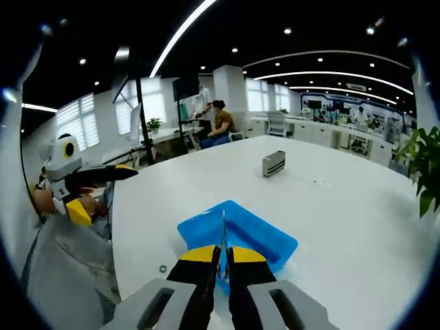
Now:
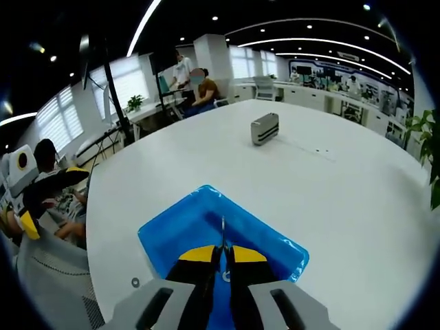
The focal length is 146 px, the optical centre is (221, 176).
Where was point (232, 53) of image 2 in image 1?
[248, 85]
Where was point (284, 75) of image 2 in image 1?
[296, 109]
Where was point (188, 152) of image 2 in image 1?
[209, 178]
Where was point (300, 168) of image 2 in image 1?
[299, 195]
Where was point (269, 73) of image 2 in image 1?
[281, 108]
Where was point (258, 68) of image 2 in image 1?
[272, 102]
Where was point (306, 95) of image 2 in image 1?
[315, 130]
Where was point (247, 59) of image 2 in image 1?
[261, 92]
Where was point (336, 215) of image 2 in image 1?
[324, 228]
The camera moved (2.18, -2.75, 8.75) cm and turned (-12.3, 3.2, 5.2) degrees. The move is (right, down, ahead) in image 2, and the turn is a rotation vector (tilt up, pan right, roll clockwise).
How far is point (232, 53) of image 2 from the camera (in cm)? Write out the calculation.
Match in image 1: (248, 85)
Lens distortion: too large to triangulate
Estimated depth ≈ 361.3 cm
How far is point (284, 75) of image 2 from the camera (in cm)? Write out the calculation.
Match in image 1: (296, 109)
Lens distortion: too large to triangulate
Estimated depth ≈ 520.1 cm
